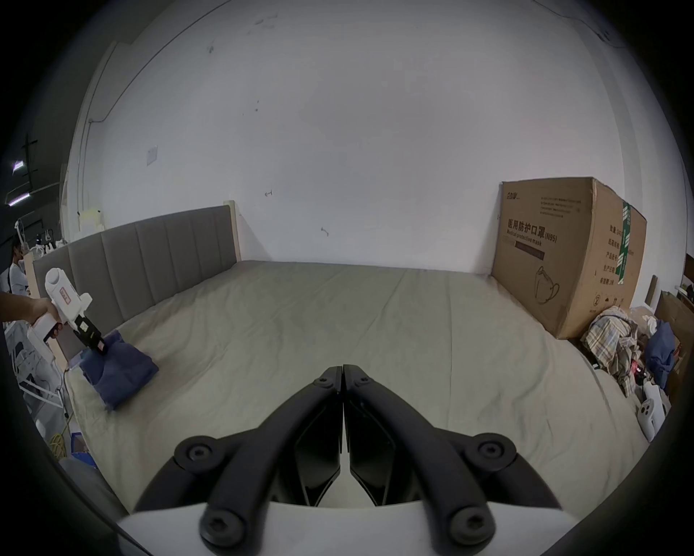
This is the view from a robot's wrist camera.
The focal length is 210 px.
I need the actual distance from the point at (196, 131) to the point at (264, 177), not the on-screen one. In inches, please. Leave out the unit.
31
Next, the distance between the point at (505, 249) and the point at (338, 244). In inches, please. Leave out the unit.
34
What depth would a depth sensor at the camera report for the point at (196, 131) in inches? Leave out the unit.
38
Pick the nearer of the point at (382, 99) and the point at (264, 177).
point at (382, 99)
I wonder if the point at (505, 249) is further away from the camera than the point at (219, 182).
No
